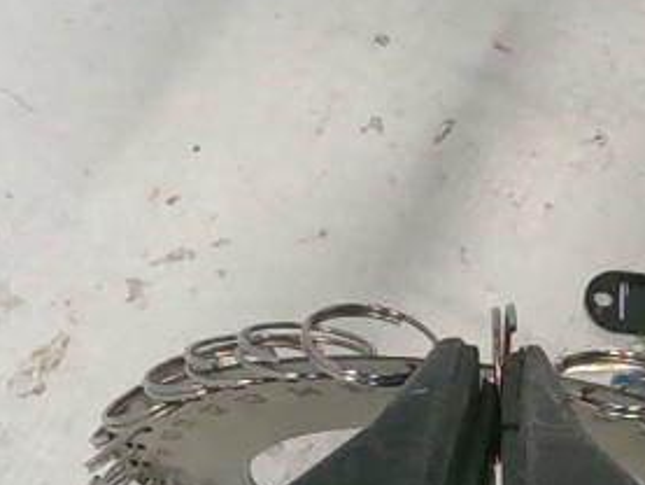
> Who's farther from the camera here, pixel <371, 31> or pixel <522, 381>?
Pixel <371, 31>
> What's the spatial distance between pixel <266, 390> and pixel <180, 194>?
187 millimeters
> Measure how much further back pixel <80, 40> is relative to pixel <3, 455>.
68 millimeters
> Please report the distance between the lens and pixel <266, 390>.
165 millimeters
